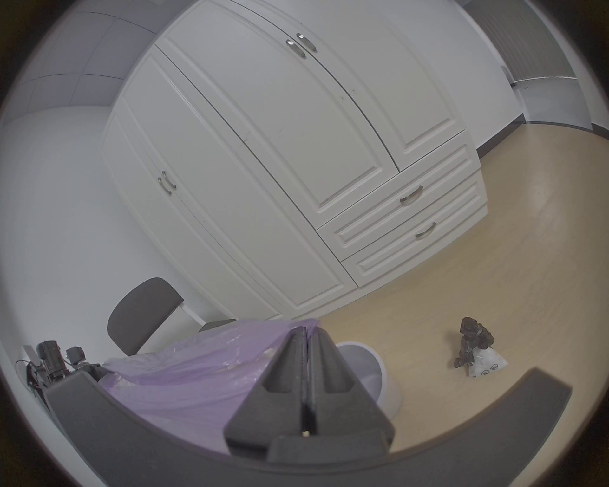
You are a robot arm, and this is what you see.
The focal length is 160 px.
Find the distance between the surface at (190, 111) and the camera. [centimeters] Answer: Close to 46.9 cm.
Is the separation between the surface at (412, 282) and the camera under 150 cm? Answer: Yes.
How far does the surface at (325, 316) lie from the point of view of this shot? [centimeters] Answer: About 87.5 cm.
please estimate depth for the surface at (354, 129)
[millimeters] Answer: 488 mm.
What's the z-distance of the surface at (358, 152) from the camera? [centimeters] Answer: Depth: 52.2 cm.
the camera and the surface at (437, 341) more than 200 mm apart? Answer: Yes.
